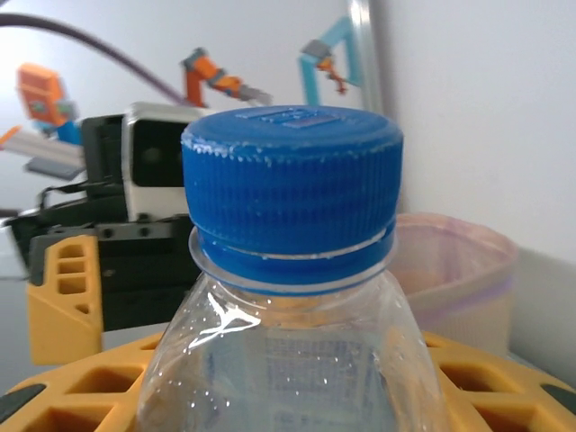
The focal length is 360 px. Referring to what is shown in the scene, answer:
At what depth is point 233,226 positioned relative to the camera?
6.6 cm

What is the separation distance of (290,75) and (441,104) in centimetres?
32.8

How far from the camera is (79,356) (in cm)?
13.6

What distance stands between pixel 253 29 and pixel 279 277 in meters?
0.778

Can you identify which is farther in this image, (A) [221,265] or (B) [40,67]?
(B) [40,67]

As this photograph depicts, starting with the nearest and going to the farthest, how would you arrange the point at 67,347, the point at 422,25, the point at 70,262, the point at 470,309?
the point at 67,347
the point at 70,262
the point at 470,309
the point at 422,25

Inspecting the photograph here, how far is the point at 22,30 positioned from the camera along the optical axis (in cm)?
60.4

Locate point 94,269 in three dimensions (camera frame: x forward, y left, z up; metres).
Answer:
(0.157, 0.087, -0.024)

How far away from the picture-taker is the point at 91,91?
2.153ft

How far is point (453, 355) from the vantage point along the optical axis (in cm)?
7.3

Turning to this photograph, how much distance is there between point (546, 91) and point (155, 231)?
60.7 cm

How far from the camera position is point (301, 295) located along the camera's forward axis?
72mm

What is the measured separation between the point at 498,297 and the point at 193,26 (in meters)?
0.698

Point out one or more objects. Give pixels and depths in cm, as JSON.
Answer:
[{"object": "blue cap", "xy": [292, 180], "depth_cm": 6.2}]

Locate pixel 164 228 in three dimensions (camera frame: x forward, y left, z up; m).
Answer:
(0.211, 0.074, -0.008)

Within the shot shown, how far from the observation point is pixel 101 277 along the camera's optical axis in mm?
203

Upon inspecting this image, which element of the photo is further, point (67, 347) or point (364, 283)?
point (67, 347)

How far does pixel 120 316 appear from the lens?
0.683 feet
